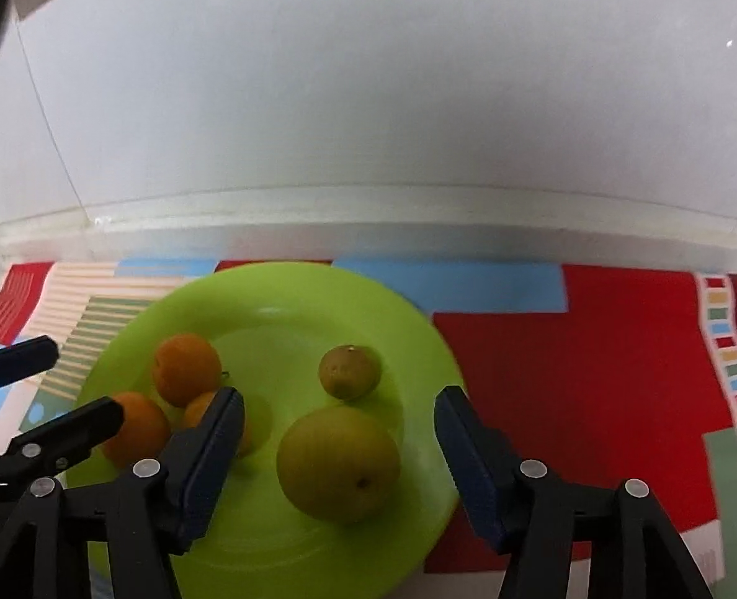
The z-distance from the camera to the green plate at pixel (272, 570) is 12.7 cm.
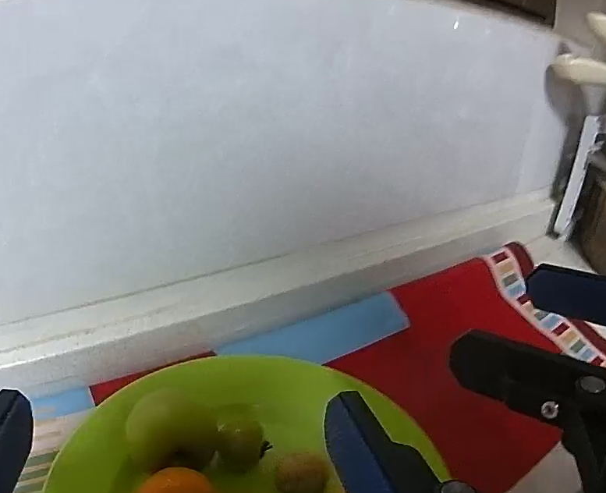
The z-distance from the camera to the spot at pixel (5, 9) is 16.5 cm.
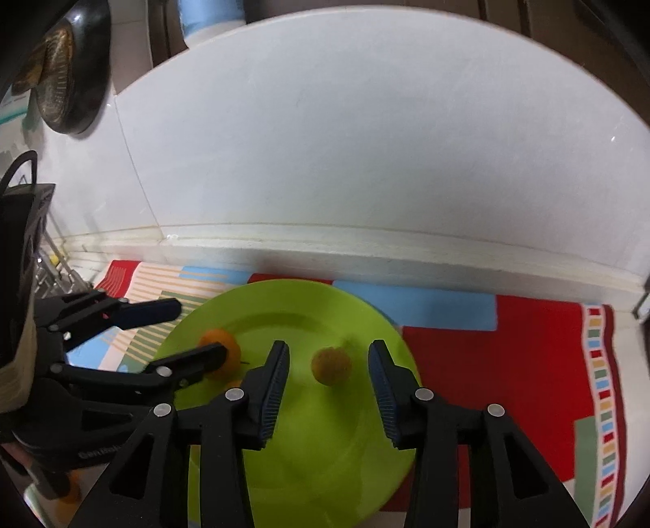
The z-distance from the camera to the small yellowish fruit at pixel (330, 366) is 16.0 cm.
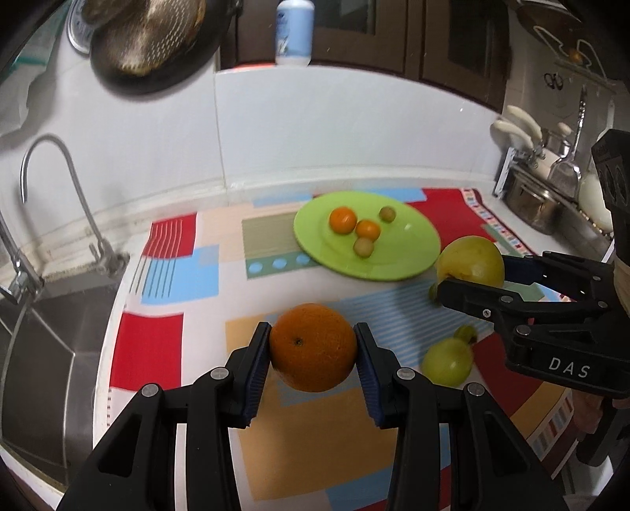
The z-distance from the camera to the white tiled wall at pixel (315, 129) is 36.0 cm.
